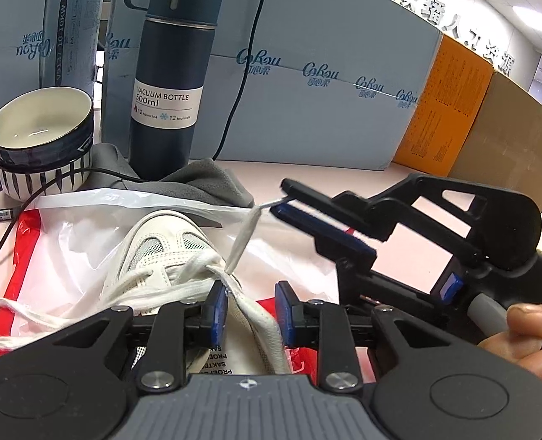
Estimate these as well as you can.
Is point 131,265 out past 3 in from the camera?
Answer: yep
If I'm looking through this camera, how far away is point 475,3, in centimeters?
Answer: 319.9 cm
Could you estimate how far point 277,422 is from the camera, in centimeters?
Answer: 4.9 cm
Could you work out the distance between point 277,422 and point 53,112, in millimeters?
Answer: 358 mm
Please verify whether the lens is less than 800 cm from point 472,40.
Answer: yep
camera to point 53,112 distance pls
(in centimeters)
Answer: 26.9 cm
